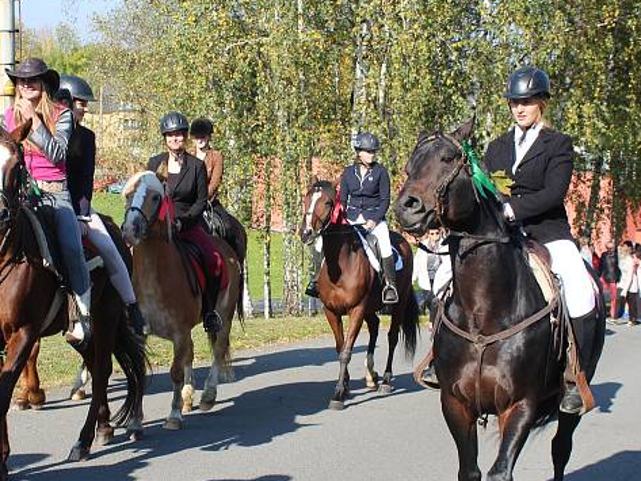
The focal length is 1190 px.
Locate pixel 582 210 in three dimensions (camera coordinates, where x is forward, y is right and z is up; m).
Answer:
(31.59, 6.85, 0.78)

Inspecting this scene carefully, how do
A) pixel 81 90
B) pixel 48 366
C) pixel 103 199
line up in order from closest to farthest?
pixel 81 90
pixel 48 366
pixel 103 199

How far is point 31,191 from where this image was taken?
879 centimetres

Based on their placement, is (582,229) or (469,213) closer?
(469,213)

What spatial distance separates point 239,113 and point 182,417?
612 inches

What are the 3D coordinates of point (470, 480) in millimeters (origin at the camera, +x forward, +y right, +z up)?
(7020, 884, -1411)

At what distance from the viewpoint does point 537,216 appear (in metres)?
8.06

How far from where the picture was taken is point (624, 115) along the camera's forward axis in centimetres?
3026

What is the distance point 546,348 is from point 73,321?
3925 mm

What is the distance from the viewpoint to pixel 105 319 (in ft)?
33.3

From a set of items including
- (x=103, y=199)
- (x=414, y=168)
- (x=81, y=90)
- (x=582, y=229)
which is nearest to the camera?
(x=414, y=168)

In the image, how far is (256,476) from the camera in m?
9.29

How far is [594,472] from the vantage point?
33.5 feet

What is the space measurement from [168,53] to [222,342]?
14944 mm

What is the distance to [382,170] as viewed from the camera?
15152mm

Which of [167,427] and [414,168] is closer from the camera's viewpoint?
[414,168]

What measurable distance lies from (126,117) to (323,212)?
2631 centimetres

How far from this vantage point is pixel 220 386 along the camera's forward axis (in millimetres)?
14109

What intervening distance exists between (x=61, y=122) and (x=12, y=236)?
1.21m

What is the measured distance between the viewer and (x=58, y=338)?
2028cm

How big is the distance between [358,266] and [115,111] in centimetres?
3366

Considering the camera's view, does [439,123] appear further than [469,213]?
Yes

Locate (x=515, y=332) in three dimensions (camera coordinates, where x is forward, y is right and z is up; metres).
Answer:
(6.96, 1.13, -0.54)
